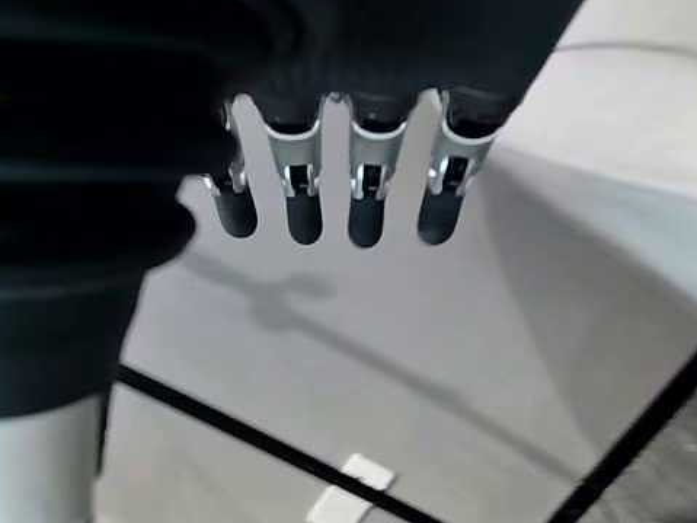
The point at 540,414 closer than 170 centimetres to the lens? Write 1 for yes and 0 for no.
1

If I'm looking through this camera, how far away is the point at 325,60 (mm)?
73 millimetres

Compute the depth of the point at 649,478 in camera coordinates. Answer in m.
0.933 metres

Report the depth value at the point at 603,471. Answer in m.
0.857 metres

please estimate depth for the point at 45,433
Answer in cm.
7.8 centimetres

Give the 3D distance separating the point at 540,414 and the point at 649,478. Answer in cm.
27.8 centimetres

